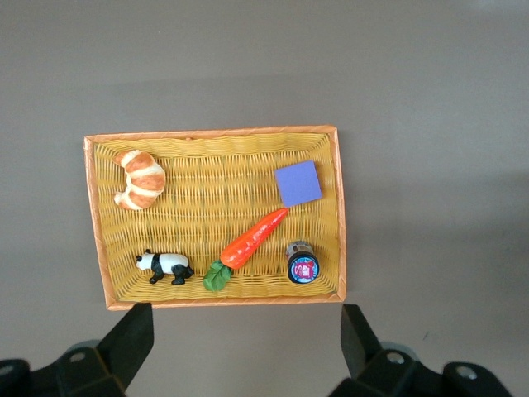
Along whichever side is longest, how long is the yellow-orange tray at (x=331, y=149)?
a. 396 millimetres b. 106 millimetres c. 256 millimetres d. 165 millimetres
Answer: a
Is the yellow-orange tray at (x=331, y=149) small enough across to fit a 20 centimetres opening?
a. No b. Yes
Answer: a
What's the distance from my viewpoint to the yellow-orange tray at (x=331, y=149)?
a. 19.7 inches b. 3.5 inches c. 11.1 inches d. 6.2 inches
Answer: a
